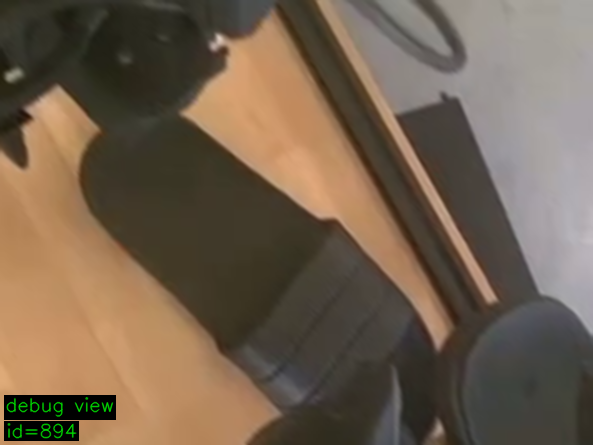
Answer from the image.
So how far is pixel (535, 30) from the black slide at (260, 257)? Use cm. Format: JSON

{"value_cm": 133.0}

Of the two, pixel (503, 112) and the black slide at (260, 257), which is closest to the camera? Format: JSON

{"value": "black slide at (260, 257)"}

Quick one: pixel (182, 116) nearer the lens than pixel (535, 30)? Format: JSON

{"value": true}

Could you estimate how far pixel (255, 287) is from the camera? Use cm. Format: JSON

{"value_cm": 41.9}

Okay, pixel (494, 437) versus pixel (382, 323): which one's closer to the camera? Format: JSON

{"value": "pixel (494, 437)"}

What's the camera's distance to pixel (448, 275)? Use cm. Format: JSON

{"value_cm": 47.7}

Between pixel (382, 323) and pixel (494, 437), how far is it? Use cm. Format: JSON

{"value_cm": 15.0}

